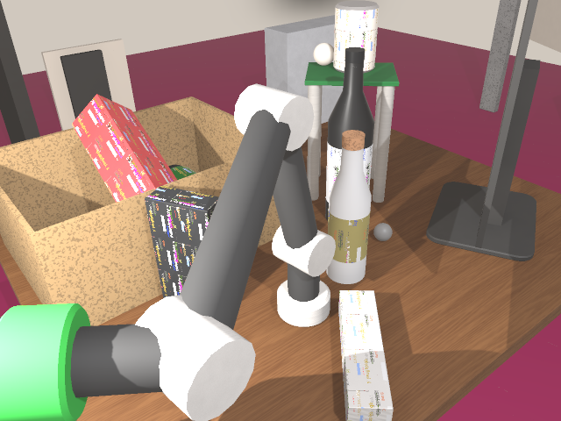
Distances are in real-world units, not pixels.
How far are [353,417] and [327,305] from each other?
6.79 inches

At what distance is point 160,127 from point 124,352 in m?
0.725

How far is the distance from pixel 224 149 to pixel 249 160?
0.527m

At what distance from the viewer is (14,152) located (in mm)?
818

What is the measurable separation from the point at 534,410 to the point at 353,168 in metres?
1.243

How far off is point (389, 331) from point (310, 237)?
0.178 meters

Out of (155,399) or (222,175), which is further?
(222,175)

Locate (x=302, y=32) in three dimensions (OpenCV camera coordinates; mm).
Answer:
(123, -978, 2771)

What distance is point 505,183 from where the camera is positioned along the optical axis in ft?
2.723

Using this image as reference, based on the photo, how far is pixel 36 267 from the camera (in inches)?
25.37

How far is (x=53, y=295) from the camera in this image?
2.086ft

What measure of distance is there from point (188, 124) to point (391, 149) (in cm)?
46.9

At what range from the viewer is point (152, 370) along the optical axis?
0.305 m

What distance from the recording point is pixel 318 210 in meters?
0.946

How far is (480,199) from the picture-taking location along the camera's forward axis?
0.946 m

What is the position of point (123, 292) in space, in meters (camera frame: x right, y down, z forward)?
(-0.220, 0.115, 0.704)

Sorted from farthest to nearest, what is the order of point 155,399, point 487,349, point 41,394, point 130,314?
point 130,314, point 487,349, point 155,399, point 41,394

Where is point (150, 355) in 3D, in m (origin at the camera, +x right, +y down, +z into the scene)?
(-0.079, 0.088, 0.306)

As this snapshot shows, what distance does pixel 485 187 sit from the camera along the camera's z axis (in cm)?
98.6

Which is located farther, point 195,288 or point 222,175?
point 222,175

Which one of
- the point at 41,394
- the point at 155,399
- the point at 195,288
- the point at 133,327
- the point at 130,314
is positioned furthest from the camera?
the point at 130,314

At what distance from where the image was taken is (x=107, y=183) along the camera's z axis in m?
0.720
